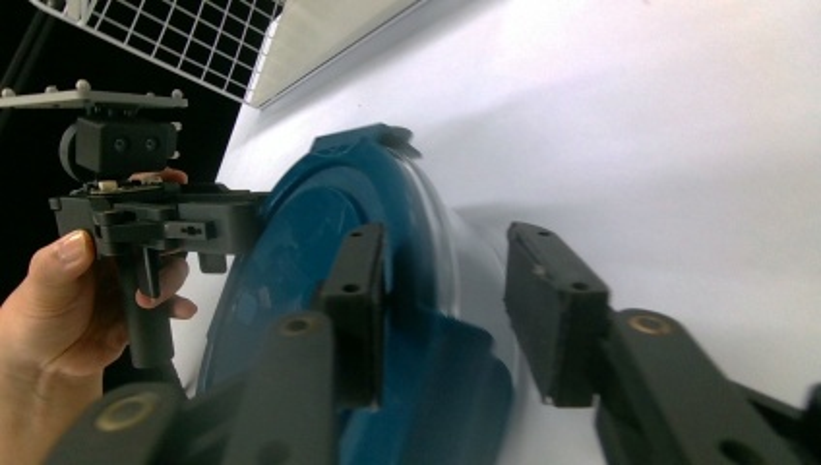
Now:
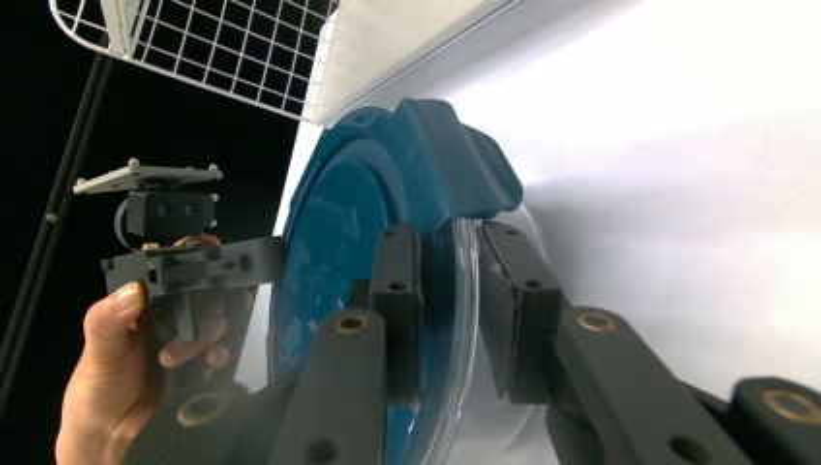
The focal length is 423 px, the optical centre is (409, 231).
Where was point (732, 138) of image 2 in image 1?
[496, 95]
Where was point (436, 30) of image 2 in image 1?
[352, 29]
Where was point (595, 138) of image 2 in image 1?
[436, 101]
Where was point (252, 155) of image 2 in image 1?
[190, 148]
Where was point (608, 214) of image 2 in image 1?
[437, 146]
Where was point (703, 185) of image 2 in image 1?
[481, 122]
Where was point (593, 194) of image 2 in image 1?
[431, 136]
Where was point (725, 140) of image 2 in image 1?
[493, 96]
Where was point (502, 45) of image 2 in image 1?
[394, 43]
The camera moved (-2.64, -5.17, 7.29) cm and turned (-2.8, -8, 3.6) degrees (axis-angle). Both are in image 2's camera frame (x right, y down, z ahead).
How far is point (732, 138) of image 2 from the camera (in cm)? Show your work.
Match in image 1: (496, 95)
Lens distortion: small
Without the rotation = (496, 95) rotated by (2.8, 8, -3.6) degrees = (552, 59)
Disparity in x = 552 - 732 = -180 px
Pixels from centre = 552 - 409 = 143 px
Depth = (focal length · move right - pixels from centre · move ahead) / disparity = (423 · (-2.64) - 143 · 7.29) / (-180) = (-1116.72 - 1042.47) / (-180) = -2159.19 / (-180) = 12.0 cm
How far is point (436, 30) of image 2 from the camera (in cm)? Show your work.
Match in image 1: (352, 29)
Lens distortion: small
Without the rotation = (352, 29) rotated by (2.8, 8, -3.6) degrees = (397, 8)
Disparity in x = 397 - 436 = -39 px
Pixels from centre = 397 - 409 = -12 px
Depth = (focal length · move right - pixels from centre · move ahead) / disparity = (423 · (-2.64) - (-12) · 7.29) / (-39) = (-1116.72 - (-87.48)) / (-39) = -1029.24 / (-39) = 26.4 cm
